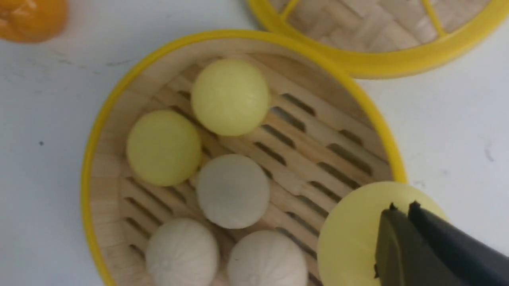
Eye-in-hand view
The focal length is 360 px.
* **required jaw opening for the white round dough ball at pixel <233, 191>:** 5.0 cm
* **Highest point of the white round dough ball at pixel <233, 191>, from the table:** 6.1 cm
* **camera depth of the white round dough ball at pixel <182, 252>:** 23.8 cm
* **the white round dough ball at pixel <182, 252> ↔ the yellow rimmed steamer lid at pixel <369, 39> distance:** 19.6 cm
